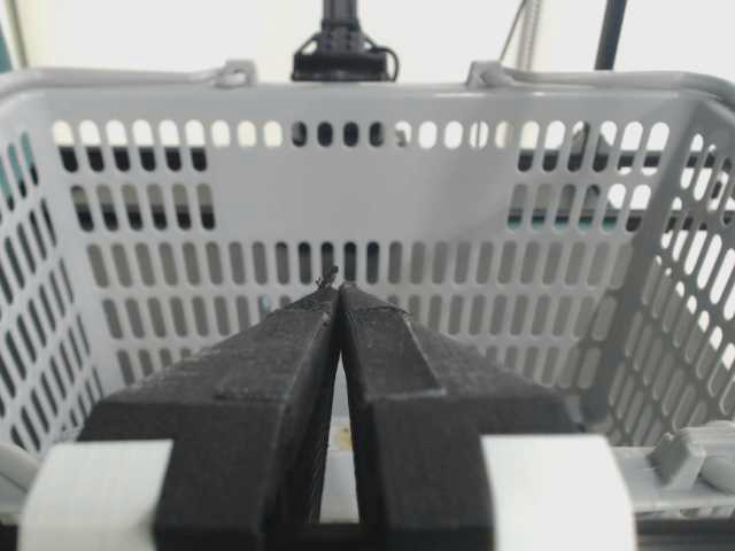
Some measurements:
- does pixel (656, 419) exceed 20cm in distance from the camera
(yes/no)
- Yes
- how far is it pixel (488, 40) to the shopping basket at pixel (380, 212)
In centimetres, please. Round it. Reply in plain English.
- roughly 72cm
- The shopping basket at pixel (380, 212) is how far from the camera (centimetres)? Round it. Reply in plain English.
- It's roughly 51cm from the lens.
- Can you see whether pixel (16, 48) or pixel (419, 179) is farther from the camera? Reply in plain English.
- Farther: pixel (16, 48)
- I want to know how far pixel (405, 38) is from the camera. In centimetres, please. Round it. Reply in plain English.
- Its depth is about 112cm.
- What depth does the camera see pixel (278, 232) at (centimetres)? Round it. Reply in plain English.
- 52cm or so.
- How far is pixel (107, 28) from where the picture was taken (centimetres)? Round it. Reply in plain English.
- Close to 111cm.
